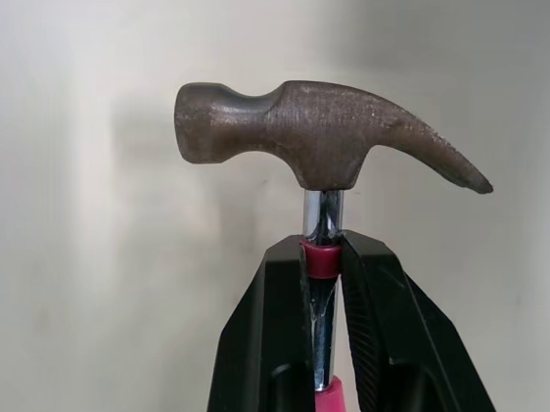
From the viewpoint of this photo, pixel (96,173) is 12.9 centimetres away.
Depth comparison of pixel (70,358) and the hammer @ (324,141): the farther is pixel (70,358).
Comparing how far pixel (192,161) and pixel (144,342) are from the camera, the farther is pixel (144,342).
The camera is separated from pixel (361,156) by 8.7 centimetres.
Pixel (40,90) sits 12.8 centimetres from the camera.
The estimated depth of pixel (100,74) from the camera is 12.8 centimetres.
Straight-line distance, the hammer @ (324,141) to pixel (100,74): 8.6 centimetres.
